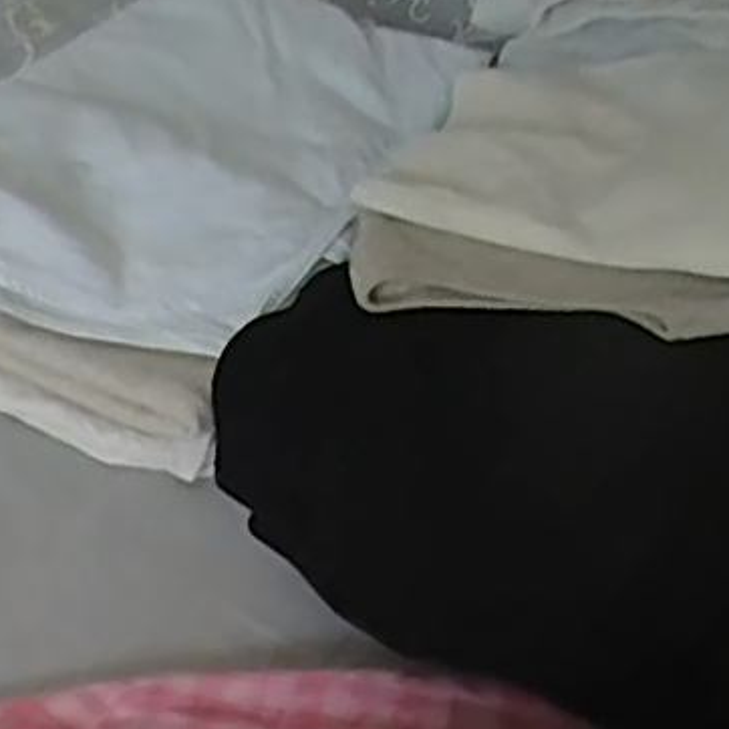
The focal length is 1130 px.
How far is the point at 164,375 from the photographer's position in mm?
592

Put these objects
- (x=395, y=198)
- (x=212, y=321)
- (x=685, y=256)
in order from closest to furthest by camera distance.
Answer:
(x=685, y=256) → (x=395, y=198) → (x=212, y=321)

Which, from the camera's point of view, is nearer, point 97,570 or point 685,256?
point 685,256

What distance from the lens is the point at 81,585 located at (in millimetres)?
556

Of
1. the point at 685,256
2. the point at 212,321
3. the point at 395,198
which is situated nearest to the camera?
the point at 685,256

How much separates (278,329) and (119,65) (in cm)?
32.8

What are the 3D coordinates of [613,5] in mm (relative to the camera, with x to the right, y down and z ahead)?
(128, -186, 592)

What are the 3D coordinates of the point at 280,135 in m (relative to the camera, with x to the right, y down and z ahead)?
(-0.051, -0.139, 0.690)

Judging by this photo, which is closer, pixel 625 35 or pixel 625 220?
pixel 625 220

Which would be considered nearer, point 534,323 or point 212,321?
point 534,323

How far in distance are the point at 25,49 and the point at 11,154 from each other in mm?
294

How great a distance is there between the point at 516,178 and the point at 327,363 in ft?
0.40

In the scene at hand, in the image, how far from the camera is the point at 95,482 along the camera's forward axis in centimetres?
61.0

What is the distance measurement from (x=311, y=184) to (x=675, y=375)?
266 mm

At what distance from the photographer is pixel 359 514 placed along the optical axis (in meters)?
0.50

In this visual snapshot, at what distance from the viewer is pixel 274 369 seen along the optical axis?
19.89 inches

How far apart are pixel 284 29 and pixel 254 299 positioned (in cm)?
25.8

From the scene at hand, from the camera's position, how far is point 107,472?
23.98 inches

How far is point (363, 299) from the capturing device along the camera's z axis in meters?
0.50

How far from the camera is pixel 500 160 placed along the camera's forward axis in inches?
20.65

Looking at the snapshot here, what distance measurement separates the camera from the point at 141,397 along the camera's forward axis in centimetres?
59.7

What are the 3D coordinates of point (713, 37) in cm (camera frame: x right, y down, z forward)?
(17.6, -16.4, 57.7)

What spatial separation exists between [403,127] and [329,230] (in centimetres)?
12.1
